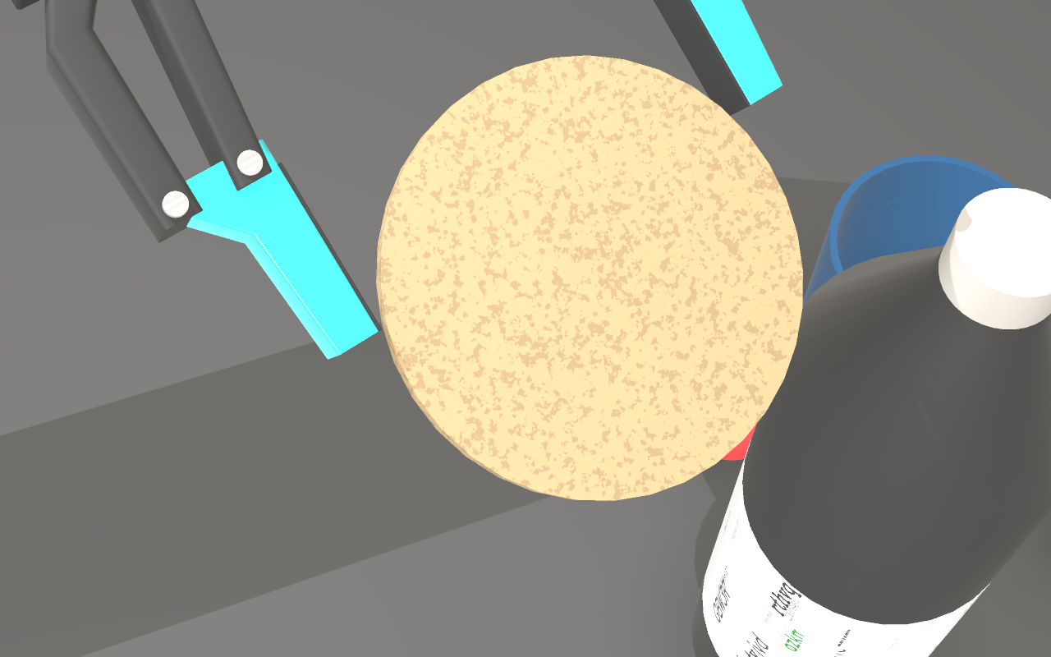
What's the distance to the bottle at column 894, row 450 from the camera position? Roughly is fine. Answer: The distance from the camera to the bottle at column 894, row 450 is 404 millimetres.
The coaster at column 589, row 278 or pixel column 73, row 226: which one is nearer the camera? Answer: The coaster at column 589, row 278 and pixel column 73, row 226 differ in depth, and the closer of them is the coaster at column 589, row 278.
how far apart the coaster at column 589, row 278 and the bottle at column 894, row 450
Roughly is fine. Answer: The coaster at column 589, row 278 and the bottle at column 894, row 450 sit about 139 millimetres from each other.
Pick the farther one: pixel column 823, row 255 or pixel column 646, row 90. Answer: Of pixel column 823, row 255 and pixel column 646, row 90, the camera is farther from pixel column 823, row 255.
